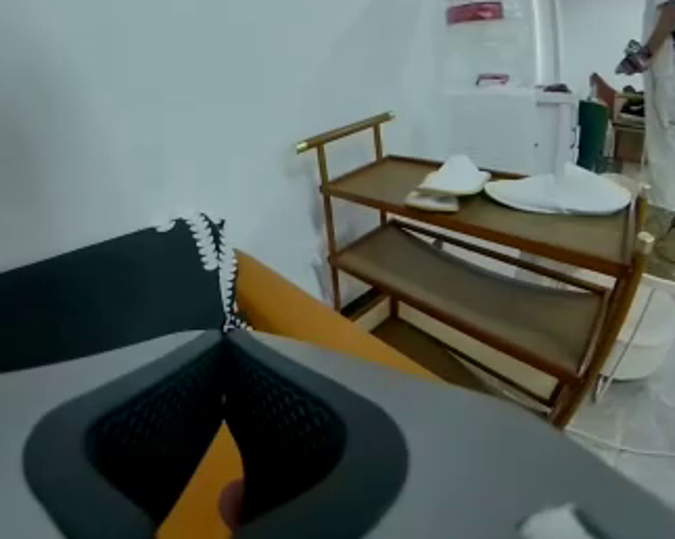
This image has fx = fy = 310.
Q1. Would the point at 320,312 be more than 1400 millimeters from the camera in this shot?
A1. No.

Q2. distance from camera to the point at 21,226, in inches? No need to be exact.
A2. Close to 16 inches.

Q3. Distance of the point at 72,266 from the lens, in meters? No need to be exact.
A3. Depth: 0.47 meters.

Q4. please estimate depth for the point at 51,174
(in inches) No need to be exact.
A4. Estimated at 16 inches.

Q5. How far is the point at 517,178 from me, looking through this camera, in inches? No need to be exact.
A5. Roughly 27 inches from the viewpoint.

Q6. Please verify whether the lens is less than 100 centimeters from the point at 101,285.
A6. Yes.

